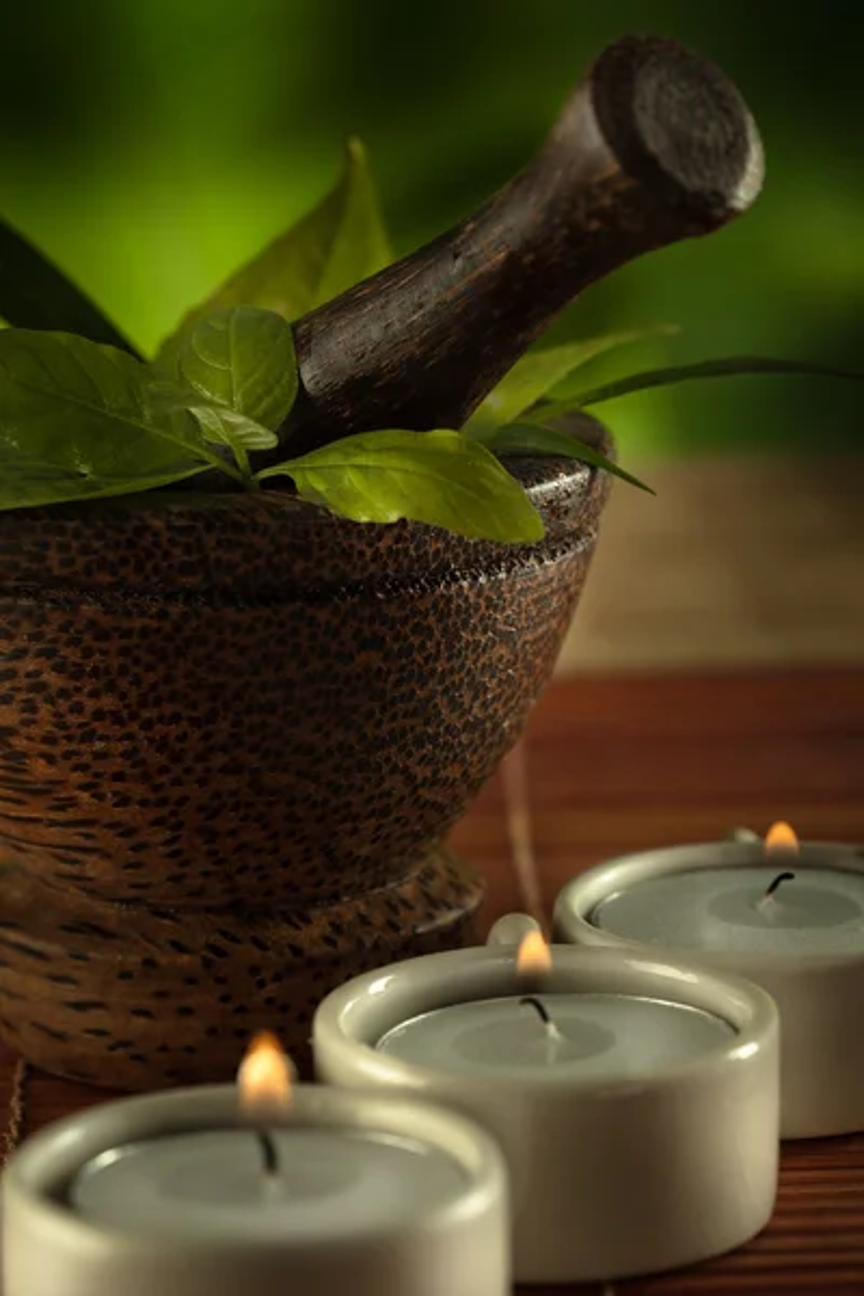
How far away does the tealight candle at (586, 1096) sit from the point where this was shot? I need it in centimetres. 45.5 cm.
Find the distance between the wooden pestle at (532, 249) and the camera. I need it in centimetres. 49.3 cm, roughly.
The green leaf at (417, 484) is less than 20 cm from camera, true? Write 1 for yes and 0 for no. 0
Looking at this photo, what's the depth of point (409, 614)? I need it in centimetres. About 50.9 cm from the camera.
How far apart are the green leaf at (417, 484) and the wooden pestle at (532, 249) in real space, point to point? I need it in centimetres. Somewhere around 3.7 cm.
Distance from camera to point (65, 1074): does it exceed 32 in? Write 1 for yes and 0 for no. 0
